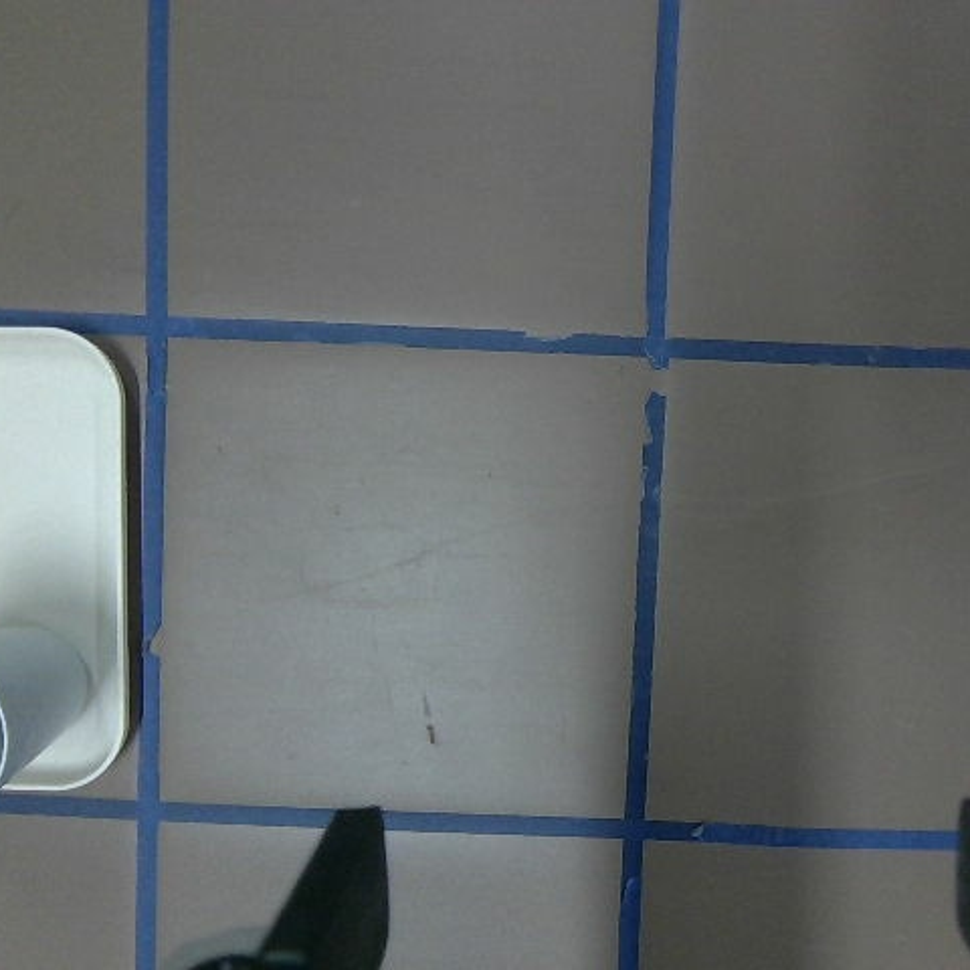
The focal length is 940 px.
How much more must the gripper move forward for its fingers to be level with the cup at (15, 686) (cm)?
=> 22.8 cm
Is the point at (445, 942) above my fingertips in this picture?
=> no
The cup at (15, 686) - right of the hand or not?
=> no
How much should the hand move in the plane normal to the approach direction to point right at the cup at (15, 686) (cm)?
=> left: 25.9 cm; down: 5.2 cm
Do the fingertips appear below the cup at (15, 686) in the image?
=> yes
